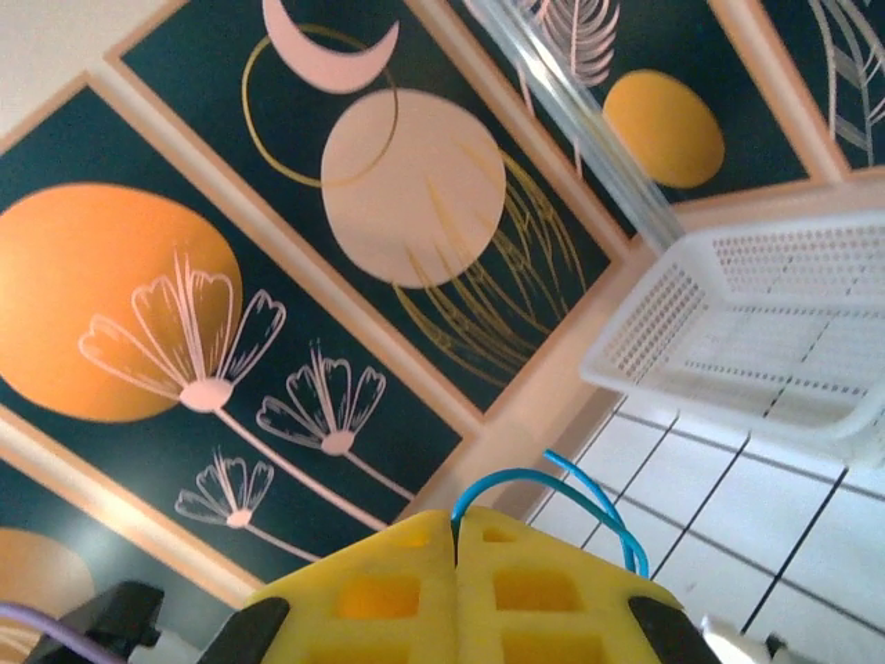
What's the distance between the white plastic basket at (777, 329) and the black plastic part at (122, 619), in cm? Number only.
68.6

